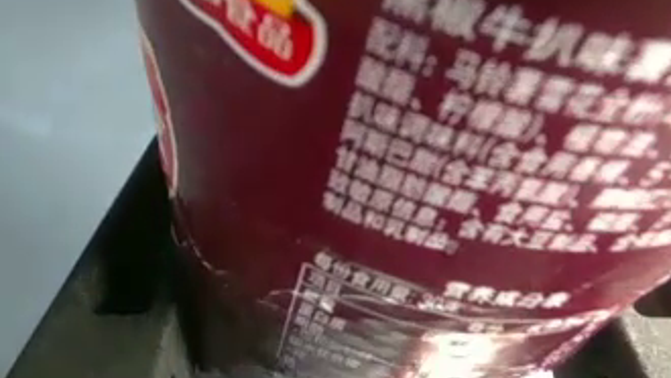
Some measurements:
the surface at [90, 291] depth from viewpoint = 8.2 cm
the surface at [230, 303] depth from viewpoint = 7.5 cm
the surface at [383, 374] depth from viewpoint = 7.6 cm
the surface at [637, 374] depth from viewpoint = 7.9 cm
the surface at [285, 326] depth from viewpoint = 7.3 cm
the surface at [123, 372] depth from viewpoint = 7.4 cm
